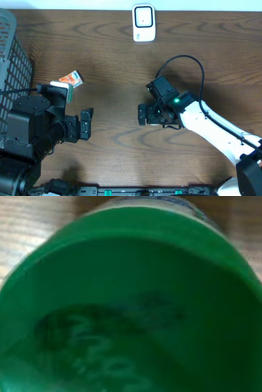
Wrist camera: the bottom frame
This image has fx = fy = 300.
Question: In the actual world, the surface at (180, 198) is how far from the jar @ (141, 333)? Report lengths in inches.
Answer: about 3.1 inches

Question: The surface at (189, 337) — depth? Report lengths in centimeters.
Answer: about 6.8 centimeters

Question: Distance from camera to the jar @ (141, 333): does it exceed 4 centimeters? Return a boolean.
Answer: true

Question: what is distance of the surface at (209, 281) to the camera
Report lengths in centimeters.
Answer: about 6.5 centimeters

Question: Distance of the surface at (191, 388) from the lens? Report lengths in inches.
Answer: about 2.8 inches

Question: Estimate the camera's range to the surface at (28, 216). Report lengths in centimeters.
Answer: about 13.9 centimeters

